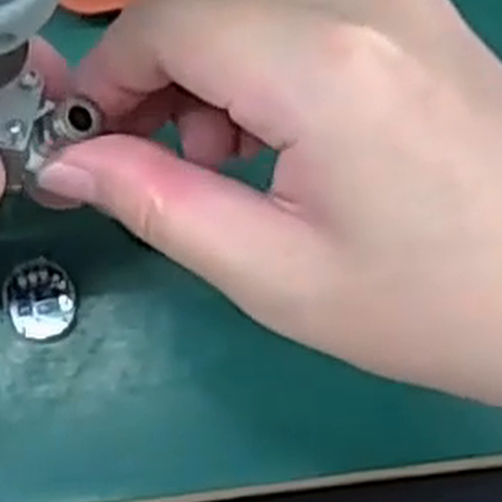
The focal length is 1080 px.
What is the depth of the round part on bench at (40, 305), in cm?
38.7
